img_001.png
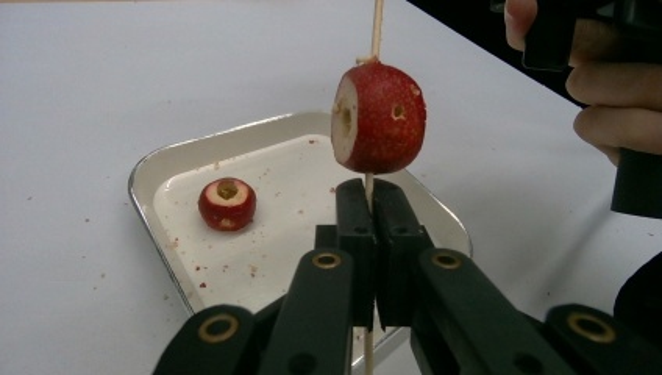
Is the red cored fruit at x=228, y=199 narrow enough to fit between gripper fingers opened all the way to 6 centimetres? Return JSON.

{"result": true}

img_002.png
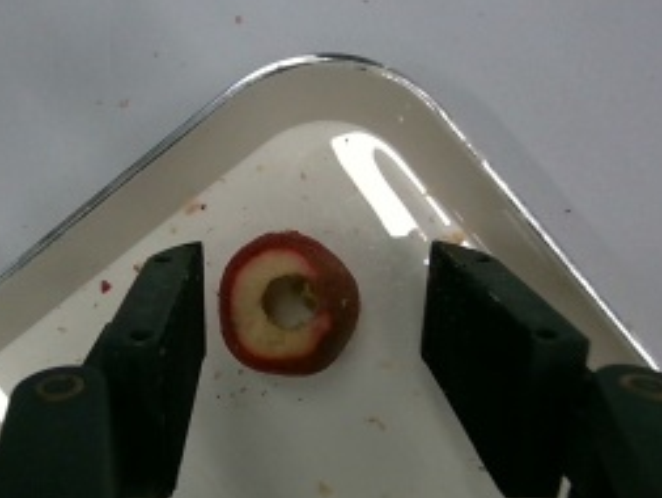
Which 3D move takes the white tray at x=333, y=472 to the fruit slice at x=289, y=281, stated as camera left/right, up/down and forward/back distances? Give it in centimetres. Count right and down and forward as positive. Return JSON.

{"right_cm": -1.0, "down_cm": -4.2, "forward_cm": -1.2}

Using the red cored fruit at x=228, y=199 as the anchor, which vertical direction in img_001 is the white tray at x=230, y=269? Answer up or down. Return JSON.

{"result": "down"}

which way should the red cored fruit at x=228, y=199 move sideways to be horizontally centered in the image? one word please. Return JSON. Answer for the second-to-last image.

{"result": "right"}

